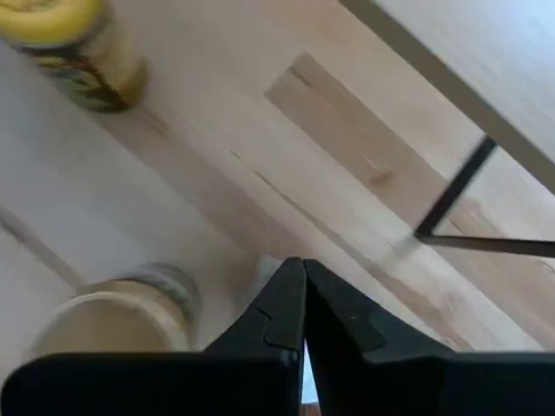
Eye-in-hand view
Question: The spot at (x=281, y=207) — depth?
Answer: That's 25.2 cm.

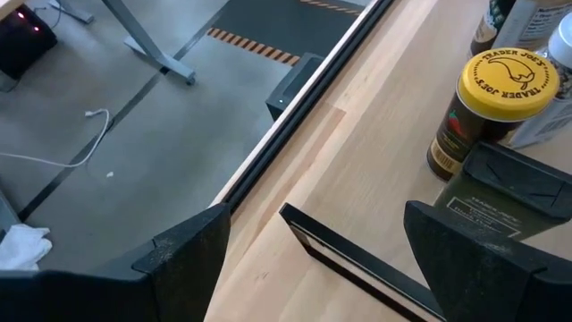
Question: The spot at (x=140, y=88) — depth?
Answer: That's 182.7 cm.

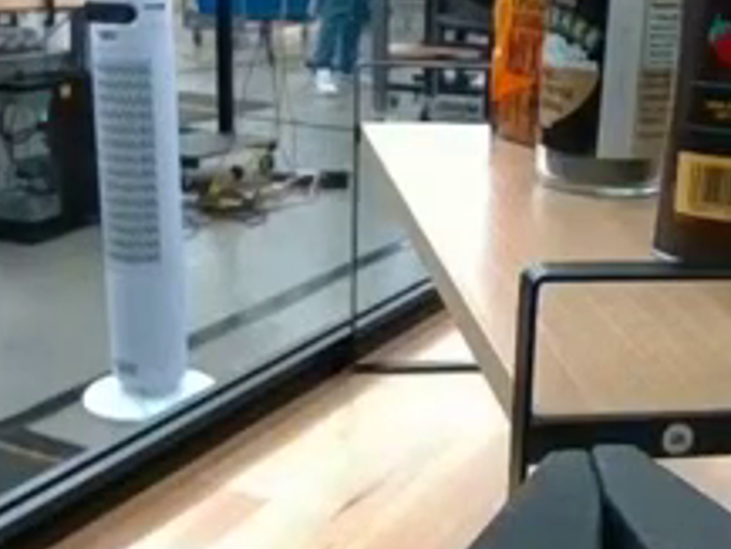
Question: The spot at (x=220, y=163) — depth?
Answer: That's 447.9 cm.

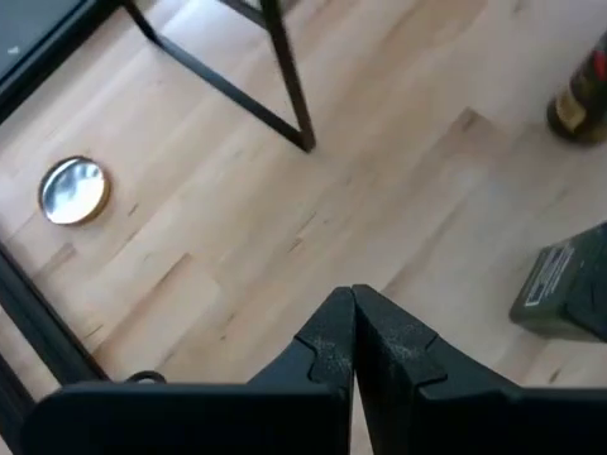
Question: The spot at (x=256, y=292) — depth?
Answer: That's 30.8 cm.

